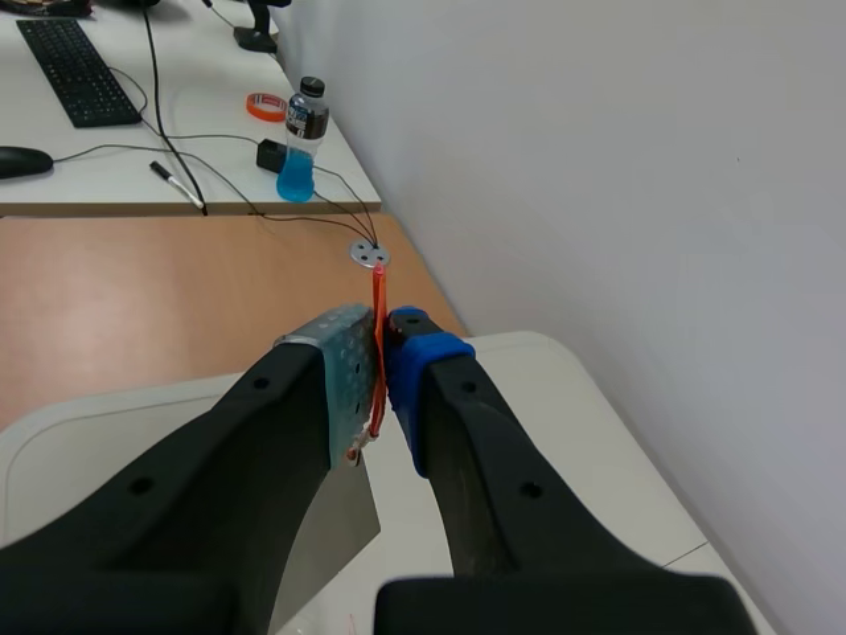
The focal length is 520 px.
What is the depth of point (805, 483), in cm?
48.9
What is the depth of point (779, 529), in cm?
51.4
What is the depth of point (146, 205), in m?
0.844
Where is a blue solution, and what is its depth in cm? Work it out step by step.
Location: (295, 184)
Edge pixels: (290, 201), (306, 153)
Span in the image = √((306 − 290)² + (201 − 153)²) = 51 px
True span ≈ 9.4 cm
Distance = focal length × true span / span in the image = 520 × 9.4 / 51 = 95.8 cm
